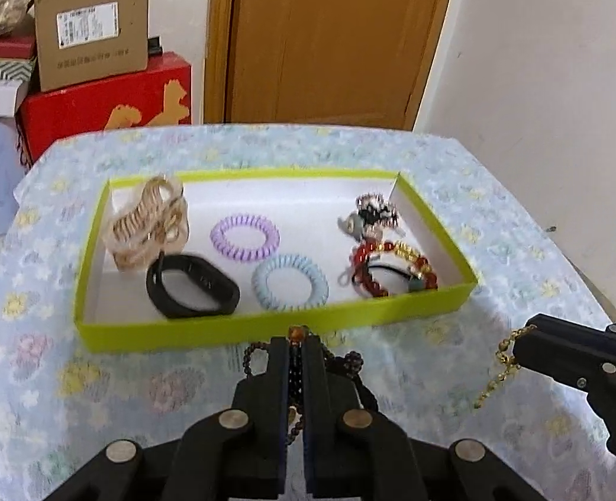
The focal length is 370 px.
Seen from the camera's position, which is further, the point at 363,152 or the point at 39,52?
the point at 39,52

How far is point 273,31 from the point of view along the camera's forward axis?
2.873 feet

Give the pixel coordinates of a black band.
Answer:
(192, 288)

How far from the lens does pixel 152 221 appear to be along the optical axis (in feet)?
0.798

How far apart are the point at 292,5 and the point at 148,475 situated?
3.521 ft

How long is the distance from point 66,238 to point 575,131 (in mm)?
1347

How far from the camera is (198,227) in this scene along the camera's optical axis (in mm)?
293

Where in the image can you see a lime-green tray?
[273,327]

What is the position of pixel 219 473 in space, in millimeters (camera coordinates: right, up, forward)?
(-18, -45, 62)

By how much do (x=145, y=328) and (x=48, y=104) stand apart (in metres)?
0.666

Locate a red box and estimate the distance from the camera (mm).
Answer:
(109, 109), 660 mm

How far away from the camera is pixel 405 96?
4.414 feet

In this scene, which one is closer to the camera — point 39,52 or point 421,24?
point 39,52

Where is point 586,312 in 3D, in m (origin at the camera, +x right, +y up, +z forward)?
(0.293, -0.064, 0.295)

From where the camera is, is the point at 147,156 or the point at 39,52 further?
the point at 39,52

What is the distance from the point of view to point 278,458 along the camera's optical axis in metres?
0.071

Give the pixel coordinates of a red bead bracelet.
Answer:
(387,263)

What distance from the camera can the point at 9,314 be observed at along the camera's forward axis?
196mm

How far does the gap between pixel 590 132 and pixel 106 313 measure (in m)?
1.323

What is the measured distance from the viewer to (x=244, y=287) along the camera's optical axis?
0.838 feet

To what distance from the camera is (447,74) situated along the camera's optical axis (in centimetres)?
133.4

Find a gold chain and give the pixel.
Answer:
(500, 375)
